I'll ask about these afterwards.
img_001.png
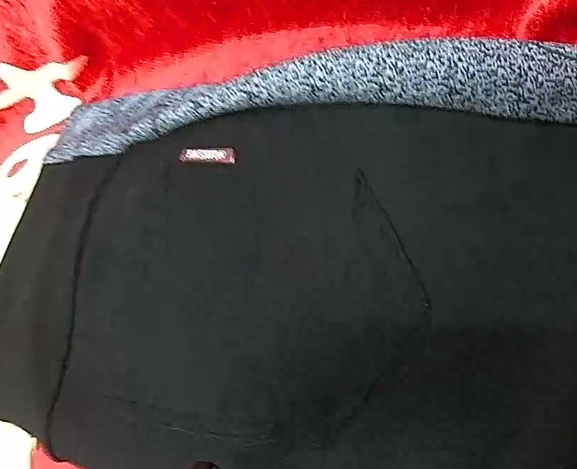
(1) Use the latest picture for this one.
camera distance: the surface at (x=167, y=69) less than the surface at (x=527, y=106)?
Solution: No
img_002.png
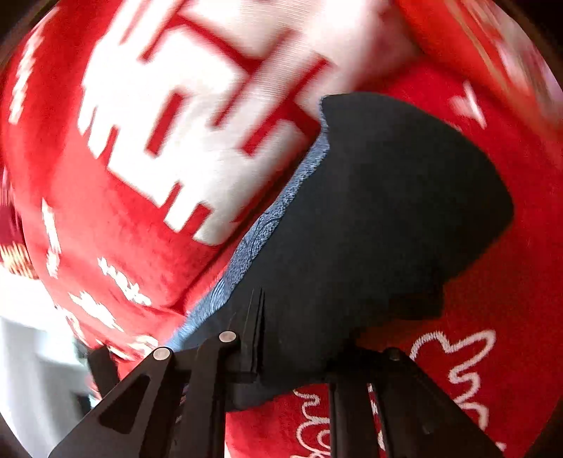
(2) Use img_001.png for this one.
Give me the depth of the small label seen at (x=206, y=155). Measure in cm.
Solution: 19.1
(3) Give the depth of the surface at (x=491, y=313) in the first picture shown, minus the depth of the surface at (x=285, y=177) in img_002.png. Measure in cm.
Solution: -14.5
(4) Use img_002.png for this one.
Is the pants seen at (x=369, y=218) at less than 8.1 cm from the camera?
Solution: No
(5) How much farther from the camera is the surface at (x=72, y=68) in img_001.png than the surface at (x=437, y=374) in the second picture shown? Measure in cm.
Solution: 20.3
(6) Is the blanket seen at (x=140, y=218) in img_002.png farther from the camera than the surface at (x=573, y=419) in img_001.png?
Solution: Yes
